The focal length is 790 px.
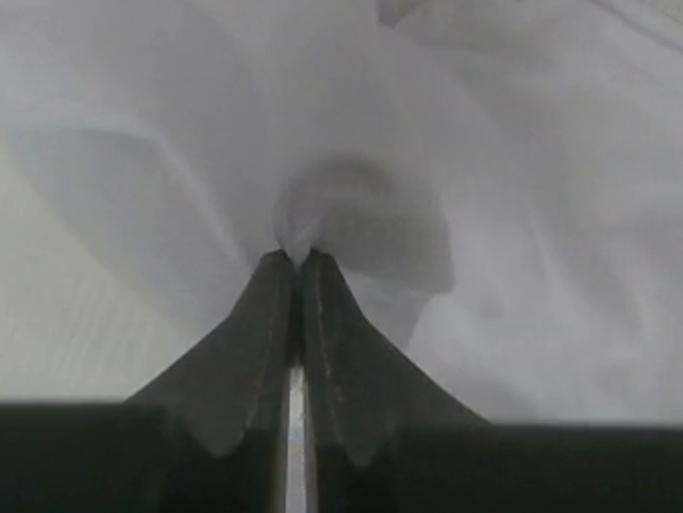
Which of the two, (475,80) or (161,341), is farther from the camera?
(161,341)

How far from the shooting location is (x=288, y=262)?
0.138 metres

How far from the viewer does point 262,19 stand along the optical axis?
235 millimetres

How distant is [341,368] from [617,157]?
17.5 centimetres

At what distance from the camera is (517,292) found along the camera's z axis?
0.833 feet

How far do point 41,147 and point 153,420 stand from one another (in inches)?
10.06

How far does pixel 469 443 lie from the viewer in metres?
0.034

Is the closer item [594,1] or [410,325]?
[594,1]

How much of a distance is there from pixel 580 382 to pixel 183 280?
0.444 feet

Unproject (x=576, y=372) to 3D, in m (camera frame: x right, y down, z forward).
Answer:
(0.074, 0.036, 0.258)

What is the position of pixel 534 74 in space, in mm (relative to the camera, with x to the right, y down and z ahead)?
(58, -55, 237)

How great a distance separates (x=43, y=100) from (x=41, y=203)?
0.046 metres

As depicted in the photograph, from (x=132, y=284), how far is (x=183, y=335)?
1.00 inches

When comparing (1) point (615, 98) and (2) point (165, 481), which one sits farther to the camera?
(1) point (615, 98)

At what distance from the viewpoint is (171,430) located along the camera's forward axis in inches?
1.39

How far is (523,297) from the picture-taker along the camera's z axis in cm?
25.4

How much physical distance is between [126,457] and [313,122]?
0.207 metres

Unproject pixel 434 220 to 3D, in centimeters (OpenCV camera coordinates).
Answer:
(2.9, -1.2, 24.7)

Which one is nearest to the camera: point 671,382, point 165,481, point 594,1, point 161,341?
point 165,481

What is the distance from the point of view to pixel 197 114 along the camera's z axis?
0.808 ft

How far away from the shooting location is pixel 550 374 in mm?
260

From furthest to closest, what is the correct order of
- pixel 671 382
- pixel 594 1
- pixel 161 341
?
pixel 161 341, pixel 671 382, pixel 594 1

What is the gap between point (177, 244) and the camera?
0.270 m
